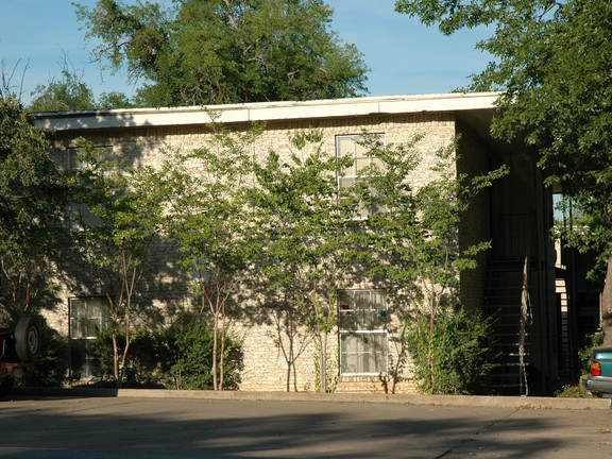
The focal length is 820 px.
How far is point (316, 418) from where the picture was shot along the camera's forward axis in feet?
44.2

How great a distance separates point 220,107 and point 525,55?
688 cm

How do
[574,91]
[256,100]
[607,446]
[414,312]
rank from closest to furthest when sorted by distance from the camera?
1. [607,446]
2. [574,91]
3. [414,312]
4. [256,100]

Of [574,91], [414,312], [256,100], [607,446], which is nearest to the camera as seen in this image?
[607,446]

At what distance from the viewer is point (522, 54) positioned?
16.9 meters

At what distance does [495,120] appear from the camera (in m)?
17.4

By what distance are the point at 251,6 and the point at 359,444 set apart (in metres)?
36.9

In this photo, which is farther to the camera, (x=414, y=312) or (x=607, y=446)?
(x=414, y=312)

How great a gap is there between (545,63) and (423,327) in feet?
20.1

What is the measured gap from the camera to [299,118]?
19.0 m

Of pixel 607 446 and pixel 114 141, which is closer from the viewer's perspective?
pixel 607 446

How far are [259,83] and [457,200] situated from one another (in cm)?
2359

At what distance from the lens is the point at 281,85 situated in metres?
40.7

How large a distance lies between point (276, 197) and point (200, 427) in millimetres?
6065

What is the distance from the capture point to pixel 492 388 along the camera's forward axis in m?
19.2

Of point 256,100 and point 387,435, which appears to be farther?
point 256,100

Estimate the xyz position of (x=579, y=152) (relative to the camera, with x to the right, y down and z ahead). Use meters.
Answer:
(5.53, -1.56, 16.66)

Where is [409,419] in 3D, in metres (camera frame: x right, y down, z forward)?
(1.70, 3.11, 13.45)

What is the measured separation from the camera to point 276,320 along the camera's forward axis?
19.2m

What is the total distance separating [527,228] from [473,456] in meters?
15.3

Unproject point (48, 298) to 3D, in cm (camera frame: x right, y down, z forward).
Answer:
(-641, 170, 2030)

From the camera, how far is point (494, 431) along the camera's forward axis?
1190 cm

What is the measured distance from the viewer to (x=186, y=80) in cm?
3817
